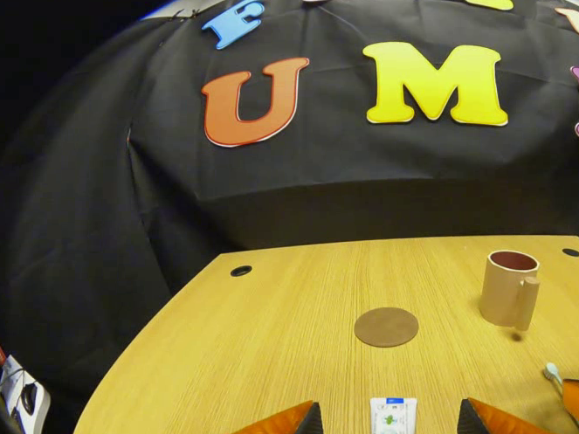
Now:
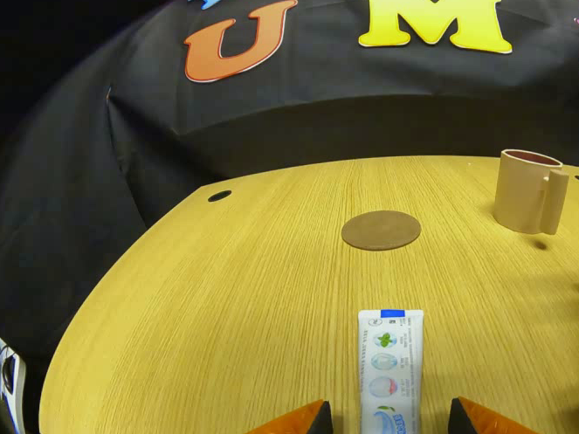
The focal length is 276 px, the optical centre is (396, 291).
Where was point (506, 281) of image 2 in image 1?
[482, 372]
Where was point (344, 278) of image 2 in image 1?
[358, 370]
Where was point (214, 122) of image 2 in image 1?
[234, 193]
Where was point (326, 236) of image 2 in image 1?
[341, 330]
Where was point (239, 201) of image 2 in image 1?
[261, 280]
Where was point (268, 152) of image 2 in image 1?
[285, 228]
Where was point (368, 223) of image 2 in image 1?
[376, 319]
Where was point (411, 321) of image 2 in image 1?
[408, 407]
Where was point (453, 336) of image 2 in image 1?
[438, 417]
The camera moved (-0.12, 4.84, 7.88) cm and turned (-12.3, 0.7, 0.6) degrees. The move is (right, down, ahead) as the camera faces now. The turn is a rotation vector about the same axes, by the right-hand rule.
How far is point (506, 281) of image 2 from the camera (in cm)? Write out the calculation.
Match in image 1: (482, 372)
Lens distortion: too large to triangulate
Depth by eye: about 22.5 cm
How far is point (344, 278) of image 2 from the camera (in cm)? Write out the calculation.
Match in image 1: (358, 370)
Lens distortion: too large to triangulate
Depth by eye: about 23.4 cm
